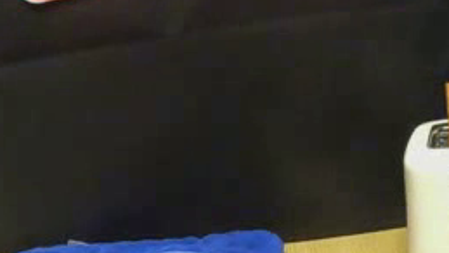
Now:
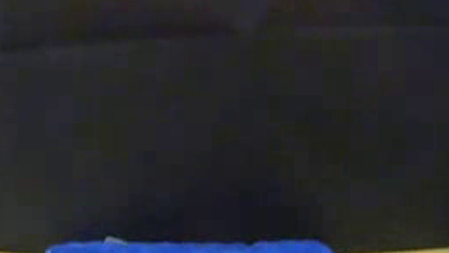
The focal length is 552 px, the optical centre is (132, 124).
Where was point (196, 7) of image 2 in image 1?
[124, 16]
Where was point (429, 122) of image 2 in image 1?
[363, 105]
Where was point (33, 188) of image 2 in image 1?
out of view
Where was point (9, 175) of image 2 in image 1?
out of view
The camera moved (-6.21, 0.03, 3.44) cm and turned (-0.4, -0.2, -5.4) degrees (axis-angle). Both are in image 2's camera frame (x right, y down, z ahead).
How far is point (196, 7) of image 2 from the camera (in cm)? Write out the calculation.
Same point in image 1: (124, 16)
Lens distortion: too large to triangulate
Depth by eye ≈ 55.9 cm
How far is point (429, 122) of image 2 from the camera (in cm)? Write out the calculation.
Same point in image 1: (363, 105)
Lens distortion: too large to triangulate
Depth by eye ≈ 49.3 cm
